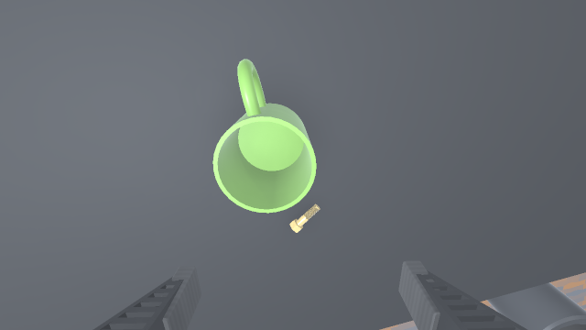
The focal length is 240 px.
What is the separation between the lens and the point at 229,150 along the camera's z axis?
0.196 meters

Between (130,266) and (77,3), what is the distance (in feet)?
0.881

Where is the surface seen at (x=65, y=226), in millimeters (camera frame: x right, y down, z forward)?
(-252, 68, 265)

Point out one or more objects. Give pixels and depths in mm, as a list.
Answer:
- bolt [303,218]: 260 mm
- mug [264,152]: 238 mm

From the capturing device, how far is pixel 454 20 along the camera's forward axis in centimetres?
20.6

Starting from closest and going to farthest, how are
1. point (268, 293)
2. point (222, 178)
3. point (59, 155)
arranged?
1. point (222, 178)
2. point (59, 155)
3. point (268, 293)

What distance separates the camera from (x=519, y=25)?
209 mm

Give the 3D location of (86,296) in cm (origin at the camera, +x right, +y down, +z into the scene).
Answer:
(-25.9, 16.5, 30.1)

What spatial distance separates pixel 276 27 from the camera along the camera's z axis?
204 mm

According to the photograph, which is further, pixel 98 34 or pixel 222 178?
pixel 98 34

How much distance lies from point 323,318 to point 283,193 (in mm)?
234

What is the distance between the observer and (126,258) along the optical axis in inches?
11.12

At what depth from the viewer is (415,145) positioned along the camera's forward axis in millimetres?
244

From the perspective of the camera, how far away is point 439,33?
8.24 inches

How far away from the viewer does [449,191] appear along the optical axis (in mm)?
264

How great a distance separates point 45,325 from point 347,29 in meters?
0.508

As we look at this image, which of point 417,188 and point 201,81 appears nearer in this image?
point 201,81

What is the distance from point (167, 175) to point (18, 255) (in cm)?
21.0
